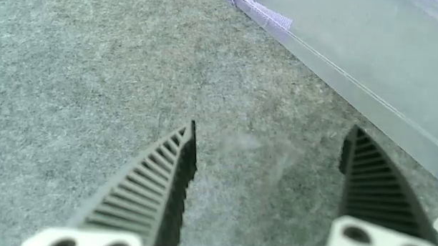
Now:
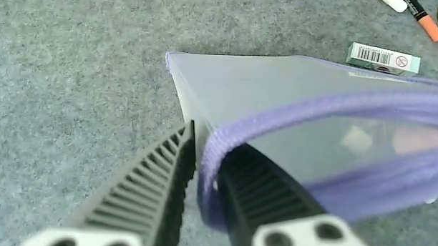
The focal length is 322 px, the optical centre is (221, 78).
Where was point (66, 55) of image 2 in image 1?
[110, 18]
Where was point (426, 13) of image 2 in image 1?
out of view
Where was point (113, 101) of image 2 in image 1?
[145, 84]
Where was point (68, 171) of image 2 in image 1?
[62, 151]
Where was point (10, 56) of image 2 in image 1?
[48, 1]
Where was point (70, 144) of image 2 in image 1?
[77, 119]
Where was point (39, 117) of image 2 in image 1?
[53, 76]
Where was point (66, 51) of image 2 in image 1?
[111, 13]
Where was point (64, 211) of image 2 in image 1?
[38, 200]
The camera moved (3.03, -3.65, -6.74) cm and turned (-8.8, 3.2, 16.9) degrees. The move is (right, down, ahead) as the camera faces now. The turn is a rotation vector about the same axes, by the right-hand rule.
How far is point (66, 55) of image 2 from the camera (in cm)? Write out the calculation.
Same point in image 1: (110, 18)
Lens distortion: small
With the camera's turn undone = (110, 18) rotated by (8.8, -3.2, -16.9) degrees = (65, 4)
Shift in y = 4 − 55 = -51 px
Pixels from centre = 4 − 78 = -74 px
Depth = (focal length × move down − pixels from centre × move ahead) / shift = (322 × (-3.65) − (-74) × (-6.74)) / (-51) = (-1175.3 − 498.76) / (-51) = -1674.06 / (-51) = 32.8 cm
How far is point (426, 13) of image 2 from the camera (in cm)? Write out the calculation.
Same point in image 1: out of view, so can't triangulate
Depth ≈ 30.7 cm
